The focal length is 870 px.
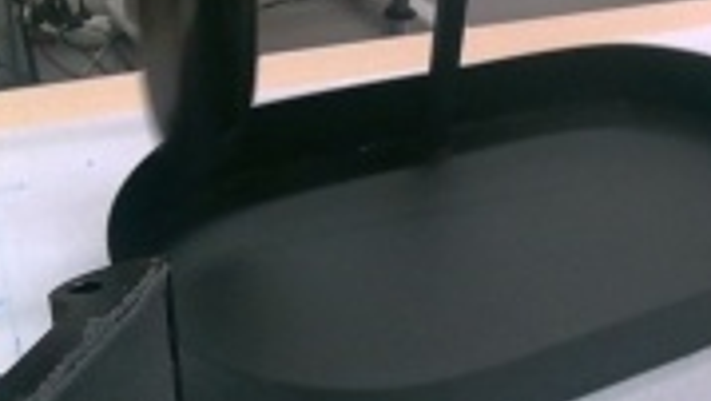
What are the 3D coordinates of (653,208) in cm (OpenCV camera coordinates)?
(12.1, 0.3, 34.6)

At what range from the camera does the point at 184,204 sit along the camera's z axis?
32.6 centimetres

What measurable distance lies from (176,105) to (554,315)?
14.3cm

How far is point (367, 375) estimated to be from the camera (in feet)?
0.87

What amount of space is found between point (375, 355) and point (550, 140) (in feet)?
0.52

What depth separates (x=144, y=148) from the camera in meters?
0.37

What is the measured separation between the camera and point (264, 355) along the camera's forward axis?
0.27m

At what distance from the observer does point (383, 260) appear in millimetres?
312

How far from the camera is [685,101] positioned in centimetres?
39.8

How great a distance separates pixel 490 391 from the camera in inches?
9.22

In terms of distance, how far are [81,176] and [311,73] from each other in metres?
0.15

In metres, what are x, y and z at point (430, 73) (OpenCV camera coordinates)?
(0.031, -0.050, 0.354)

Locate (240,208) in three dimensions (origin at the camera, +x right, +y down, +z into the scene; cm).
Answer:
(-4.4, 0.4, 33.7)

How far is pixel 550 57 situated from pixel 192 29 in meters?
0.18

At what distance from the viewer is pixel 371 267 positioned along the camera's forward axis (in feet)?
1.01

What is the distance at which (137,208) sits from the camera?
0.30 m

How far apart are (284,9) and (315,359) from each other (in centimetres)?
190.6

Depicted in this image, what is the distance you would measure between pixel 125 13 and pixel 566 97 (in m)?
1.63
